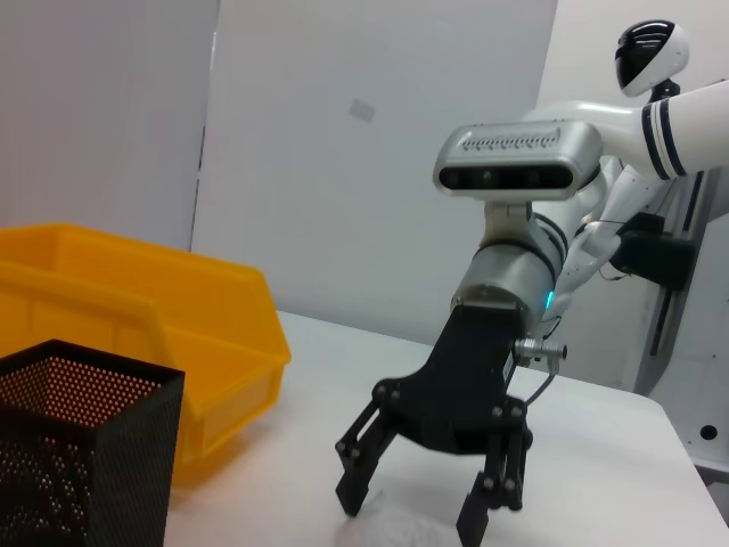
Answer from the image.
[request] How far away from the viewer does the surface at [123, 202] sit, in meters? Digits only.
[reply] 0.75
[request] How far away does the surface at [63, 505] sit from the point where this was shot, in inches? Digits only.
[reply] 11
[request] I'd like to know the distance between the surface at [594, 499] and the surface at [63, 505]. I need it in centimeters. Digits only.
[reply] 39
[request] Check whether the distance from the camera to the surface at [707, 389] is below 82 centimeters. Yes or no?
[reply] no
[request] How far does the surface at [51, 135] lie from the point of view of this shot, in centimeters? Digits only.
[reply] 61
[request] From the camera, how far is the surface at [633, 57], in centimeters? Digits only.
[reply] 199
